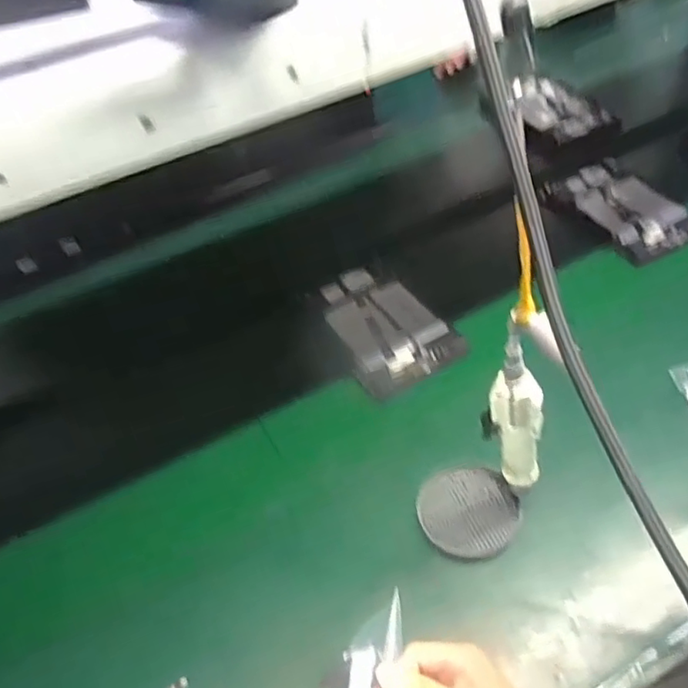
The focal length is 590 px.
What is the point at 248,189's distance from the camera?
47.01 inches

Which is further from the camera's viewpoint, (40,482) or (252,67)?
(40,482)

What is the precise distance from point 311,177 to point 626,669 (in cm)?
100.5

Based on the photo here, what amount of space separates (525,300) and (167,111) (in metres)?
0.26

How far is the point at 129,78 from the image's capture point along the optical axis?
1.333 feet

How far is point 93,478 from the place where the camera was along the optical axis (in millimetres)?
1139

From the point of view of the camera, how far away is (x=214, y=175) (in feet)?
3.81

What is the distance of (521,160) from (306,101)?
27.8 cm

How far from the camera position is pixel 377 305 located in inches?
33.46

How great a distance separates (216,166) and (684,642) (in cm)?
103.7

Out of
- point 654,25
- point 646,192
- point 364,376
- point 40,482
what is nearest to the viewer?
point 364,376

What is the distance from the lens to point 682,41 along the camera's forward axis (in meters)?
1.59

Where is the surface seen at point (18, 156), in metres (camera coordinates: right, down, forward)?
(-0.187, -0.104, 0.396)

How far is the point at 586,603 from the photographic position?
549 millimetres

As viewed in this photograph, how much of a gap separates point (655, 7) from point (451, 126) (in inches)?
27.80

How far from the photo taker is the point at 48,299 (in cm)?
110.7

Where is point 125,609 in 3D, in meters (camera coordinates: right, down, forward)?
(-0.277, 0.343, 0.750)

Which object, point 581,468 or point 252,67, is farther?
point 581,468

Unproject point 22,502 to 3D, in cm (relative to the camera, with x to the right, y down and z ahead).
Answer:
(-56.6, 29.3, 109.6)

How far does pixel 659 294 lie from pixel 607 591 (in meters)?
0.49

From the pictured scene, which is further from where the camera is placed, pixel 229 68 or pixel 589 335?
pixel 589 335

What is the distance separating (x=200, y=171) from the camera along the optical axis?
1.15 meters

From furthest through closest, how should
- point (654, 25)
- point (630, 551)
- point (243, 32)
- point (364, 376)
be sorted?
point (654, 25), point (364, 376), point (630, 551), point (243, 32)
